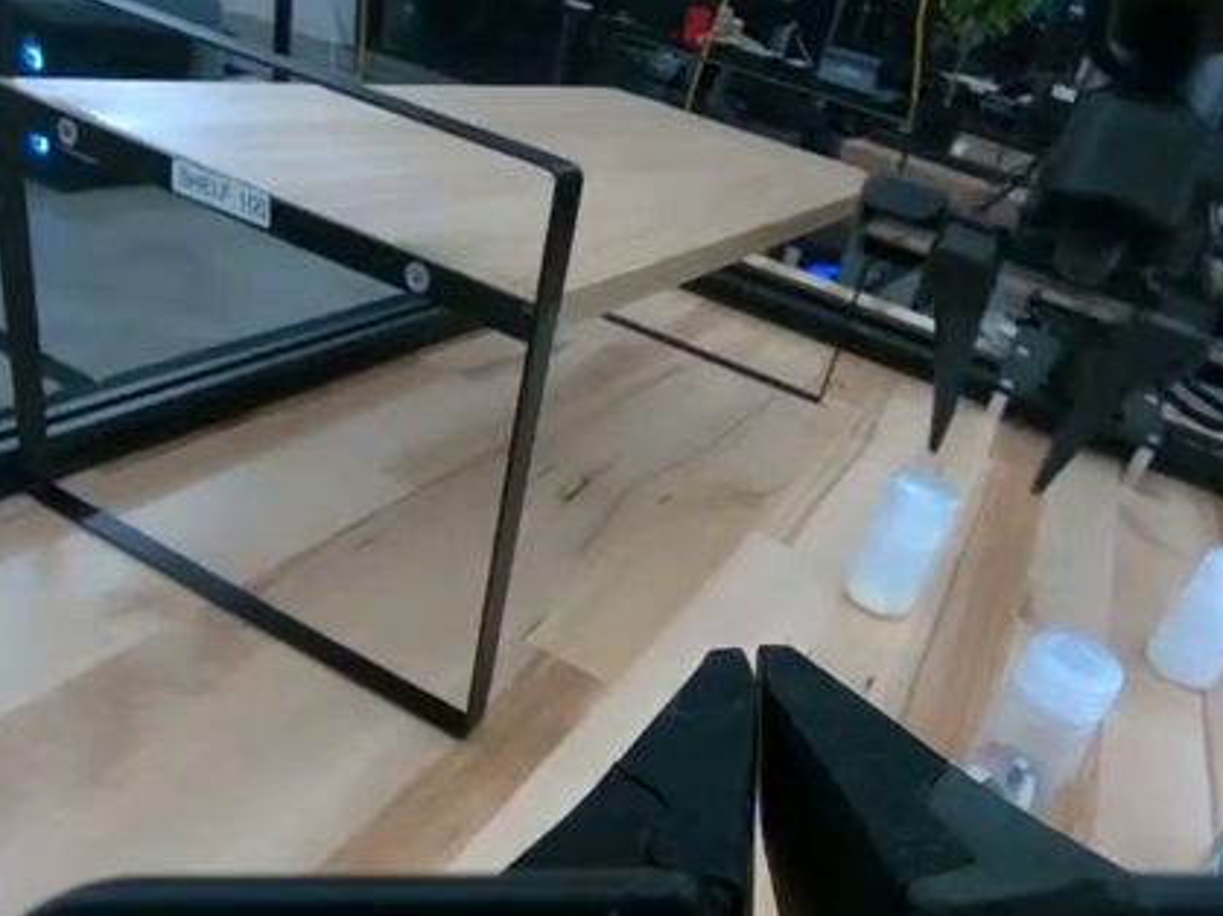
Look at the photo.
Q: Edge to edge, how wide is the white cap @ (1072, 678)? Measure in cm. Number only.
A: 3.2
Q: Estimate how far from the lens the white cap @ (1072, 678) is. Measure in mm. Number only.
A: 317
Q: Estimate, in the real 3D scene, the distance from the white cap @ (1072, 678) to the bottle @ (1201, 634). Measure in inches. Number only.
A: 6.3
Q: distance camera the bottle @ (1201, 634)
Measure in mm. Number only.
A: 434
